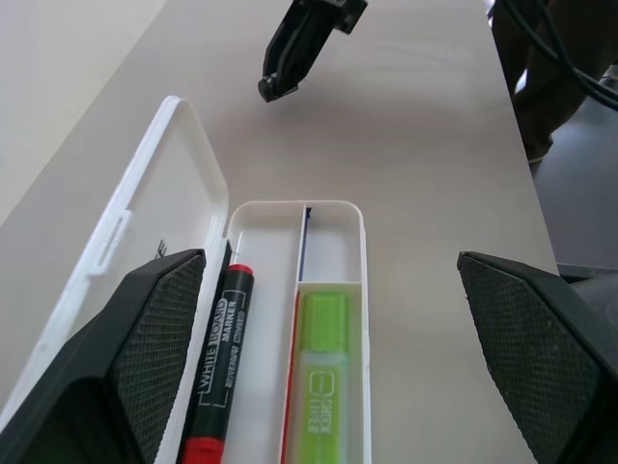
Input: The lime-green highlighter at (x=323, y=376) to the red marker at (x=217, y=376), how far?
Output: 0.05 meters.
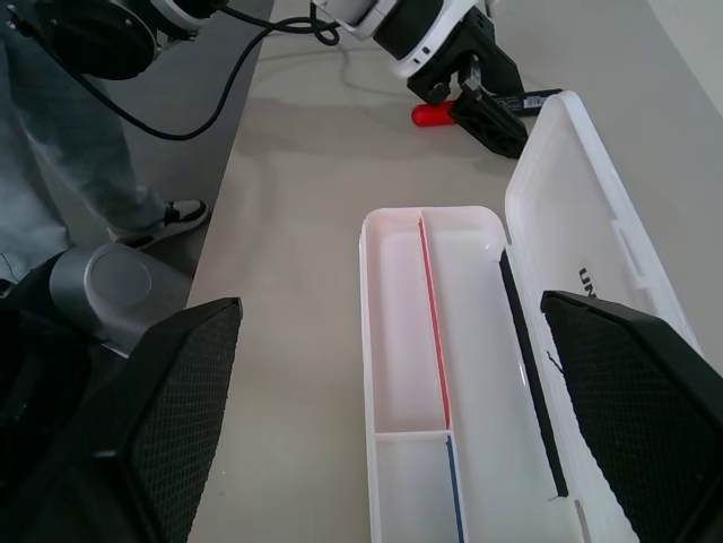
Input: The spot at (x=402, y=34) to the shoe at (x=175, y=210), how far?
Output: 0.92 meters.
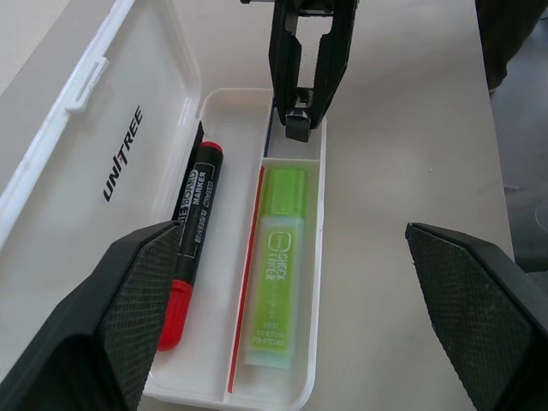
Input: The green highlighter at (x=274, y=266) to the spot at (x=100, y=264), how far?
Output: 0.11 meters.
